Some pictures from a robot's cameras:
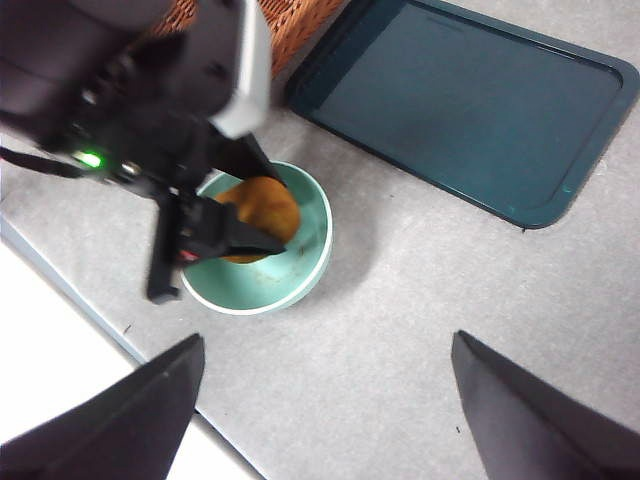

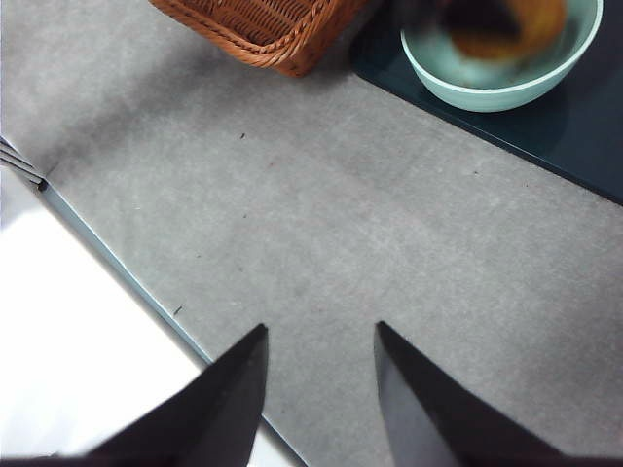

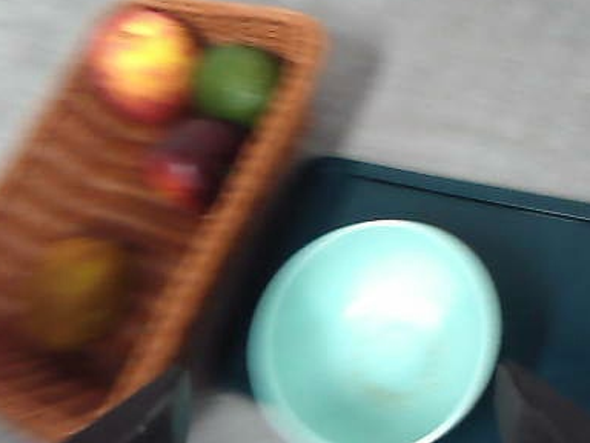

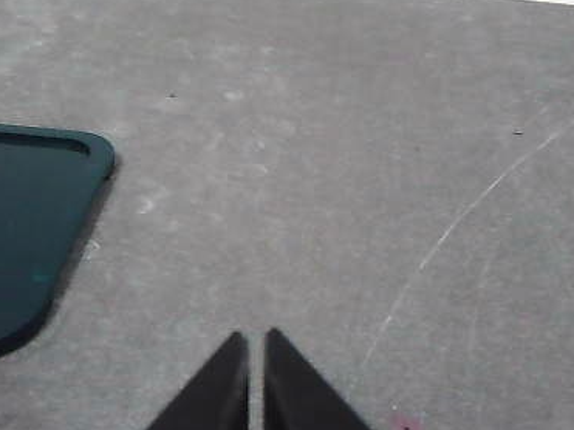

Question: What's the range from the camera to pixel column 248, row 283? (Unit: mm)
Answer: 310mm

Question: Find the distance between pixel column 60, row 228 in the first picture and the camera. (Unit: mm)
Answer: 437mm

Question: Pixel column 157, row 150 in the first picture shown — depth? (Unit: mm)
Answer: 215mm

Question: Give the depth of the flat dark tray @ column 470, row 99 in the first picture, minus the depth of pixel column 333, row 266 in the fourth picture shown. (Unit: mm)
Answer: 58mm

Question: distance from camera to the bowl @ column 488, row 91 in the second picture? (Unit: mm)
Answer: 266mm

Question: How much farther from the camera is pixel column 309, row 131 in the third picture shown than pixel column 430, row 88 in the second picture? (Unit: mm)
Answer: 184mm

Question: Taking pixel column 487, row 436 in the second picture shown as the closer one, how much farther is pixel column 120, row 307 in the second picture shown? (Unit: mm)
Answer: 292mm

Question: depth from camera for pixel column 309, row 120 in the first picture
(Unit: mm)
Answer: 417mm

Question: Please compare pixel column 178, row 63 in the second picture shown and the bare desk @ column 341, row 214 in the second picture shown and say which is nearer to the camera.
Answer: the bare desk @ column 341, row 214 in the second picture shown

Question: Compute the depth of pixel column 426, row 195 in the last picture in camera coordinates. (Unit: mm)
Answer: 385mm

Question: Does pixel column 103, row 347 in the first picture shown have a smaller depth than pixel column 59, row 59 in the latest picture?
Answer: yes

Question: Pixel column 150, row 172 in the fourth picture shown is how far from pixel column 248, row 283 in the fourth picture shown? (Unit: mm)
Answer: 101mm

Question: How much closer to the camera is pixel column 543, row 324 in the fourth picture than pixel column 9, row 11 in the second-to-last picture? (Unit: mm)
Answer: 375mm

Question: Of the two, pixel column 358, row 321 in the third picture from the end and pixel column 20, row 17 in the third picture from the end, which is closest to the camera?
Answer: pixel column 358, row 321 in the third picture from the end

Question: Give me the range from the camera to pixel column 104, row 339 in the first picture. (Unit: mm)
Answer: 380mm

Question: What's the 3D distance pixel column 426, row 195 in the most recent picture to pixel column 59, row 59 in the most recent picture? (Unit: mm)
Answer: 270mm

